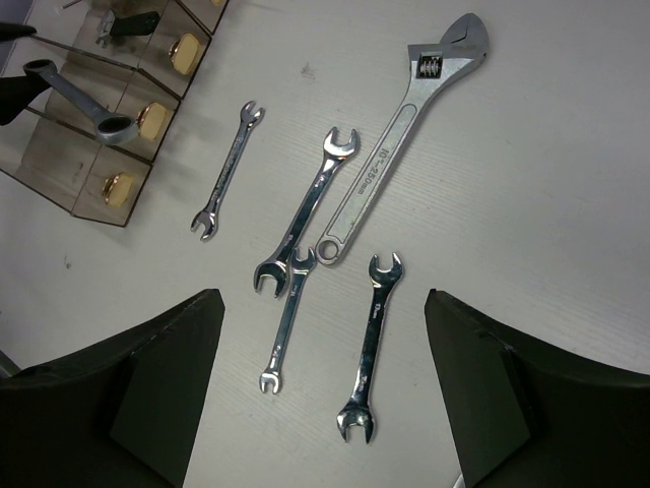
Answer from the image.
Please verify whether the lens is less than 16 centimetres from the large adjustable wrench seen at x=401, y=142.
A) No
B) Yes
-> A
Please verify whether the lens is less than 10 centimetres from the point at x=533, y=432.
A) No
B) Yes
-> B
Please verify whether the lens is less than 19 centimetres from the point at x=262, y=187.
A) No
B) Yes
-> A
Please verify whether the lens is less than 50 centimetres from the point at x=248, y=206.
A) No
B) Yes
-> B
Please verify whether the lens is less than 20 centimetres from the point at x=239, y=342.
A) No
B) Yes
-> A
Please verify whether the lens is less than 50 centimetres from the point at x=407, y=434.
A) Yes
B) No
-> A
